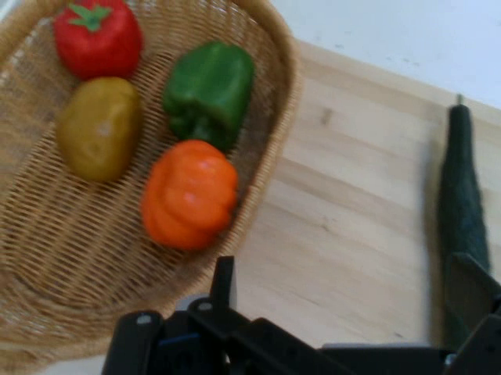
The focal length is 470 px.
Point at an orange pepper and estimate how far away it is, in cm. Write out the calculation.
Location: (189, 194)
Edge pixels: (172, 246), (209, 144)
Size in the image = √((209 − 172)² + (246 − 144)²) = 109 px
Real size ≈ 8.1 cm
Depth = focal length × real size ÷ size in the image = 470 × 8.1 ÷ 109 = 34.9 cm
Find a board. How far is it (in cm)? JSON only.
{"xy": [360, 234], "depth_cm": 39.5}
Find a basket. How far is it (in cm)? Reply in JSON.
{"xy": [48, 234], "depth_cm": 39.1}
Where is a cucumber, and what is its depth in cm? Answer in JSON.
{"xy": [463, 212], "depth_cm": 36.1}
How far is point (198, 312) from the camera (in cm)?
12.7
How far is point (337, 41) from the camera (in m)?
0.497
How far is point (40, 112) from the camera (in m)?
0.436
